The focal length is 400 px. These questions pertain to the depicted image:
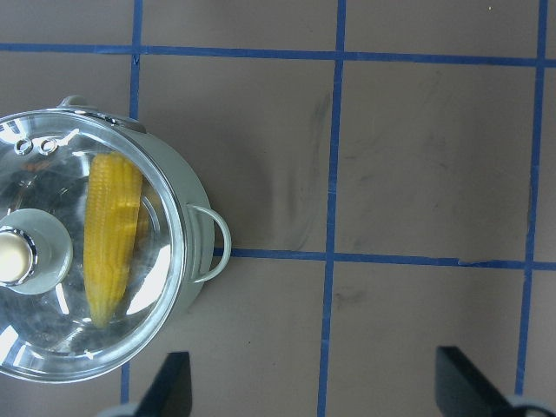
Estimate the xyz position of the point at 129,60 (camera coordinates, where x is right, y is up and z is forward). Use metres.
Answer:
(-0.183, 0.173, 0.476)

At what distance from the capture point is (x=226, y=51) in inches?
18.64

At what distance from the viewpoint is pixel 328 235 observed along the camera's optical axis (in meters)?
0.480

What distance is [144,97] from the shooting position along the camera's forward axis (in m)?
0.478

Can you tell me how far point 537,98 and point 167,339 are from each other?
1.723ft

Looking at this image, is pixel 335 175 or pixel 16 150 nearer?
pixel 16 150

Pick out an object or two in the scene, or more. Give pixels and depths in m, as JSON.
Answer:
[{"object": "lid", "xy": [51, 347], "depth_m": 0.388}, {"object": "corn", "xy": [113, 243], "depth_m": 0.394}]

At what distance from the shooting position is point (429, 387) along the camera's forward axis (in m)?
0.484

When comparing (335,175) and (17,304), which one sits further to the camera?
(335,175)

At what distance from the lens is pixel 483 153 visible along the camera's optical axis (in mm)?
471

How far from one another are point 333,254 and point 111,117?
0.282m

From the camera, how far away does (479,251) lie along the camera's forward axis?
0.476 m

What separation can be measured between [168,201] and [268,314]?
206 millimetres

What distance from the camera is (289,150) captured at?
0.477 metres

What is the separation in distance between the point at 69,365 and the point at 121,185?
0.178 m

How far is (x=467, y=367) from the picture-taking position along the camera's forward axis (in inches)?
4.94

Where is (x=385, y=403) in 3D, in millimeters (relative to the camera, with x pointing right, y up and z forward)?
(124, -240, 486)

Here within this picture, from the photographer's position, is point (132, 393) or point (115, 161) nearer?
point (115, 161)
